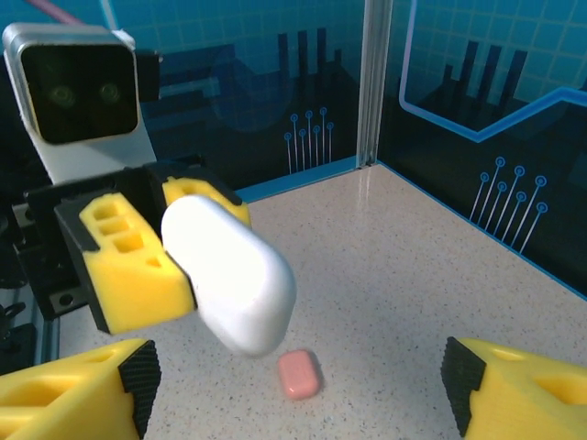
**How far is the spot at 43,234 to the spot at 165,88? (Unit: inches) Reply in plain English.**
A straight line from the spot at 43,234 to the spot at 165,88 would be 22 in long.

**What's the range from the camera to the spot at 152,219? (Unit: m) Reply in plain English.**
The estimated depth of the spot at 152,219 from the camera is 0.19 m.

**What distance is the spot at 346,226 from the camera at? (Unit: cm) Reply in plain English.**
The z-distance from the camera to the spot at 346,226 is 69 cm.

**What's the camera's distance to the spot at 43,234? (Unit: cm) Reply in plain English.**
The spot at 43,234 sits 16 cm from the camera.

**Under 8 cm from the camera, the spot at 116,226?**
no

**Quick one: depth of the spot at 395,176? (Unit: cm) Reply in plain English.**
Measured from the camera, the spot at 395,176 is 83 cm away.

